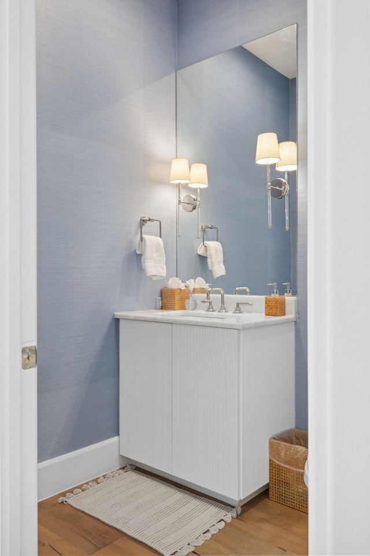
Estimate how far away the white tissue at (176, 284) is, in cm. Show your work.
Opposite edges: (165, 285), (185, 286)
Real span ≈ 12.5 cm
Span in the image = √((185 − 165)² + (286 − 285)²) = 20 px
Focal length ≈ 450 px
Depth = focal length × real span / span in the image = 450 × 12.5 / 20 = 281.2 cm
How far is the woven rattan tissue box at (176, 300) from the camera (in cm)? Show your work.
Opposite edges: (160, 296), (189, 296)
Real span ≈ 17.9 cm
Span in the image = 189 − 160 = 29 px
Depth = focal length × real span / span in the image = 450 × 17.9 / 29 = 277.8 cm
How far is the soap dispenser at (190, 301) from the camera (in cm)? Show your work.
Opposite edges: (190, 290), (190, 310)
Real span ≈ 12.4 cm
Span in the image = 310 − 290 = 20 px
Depth = focal length × real span / span in the image = 450 × 12.4 / 20 = 279.0 cm
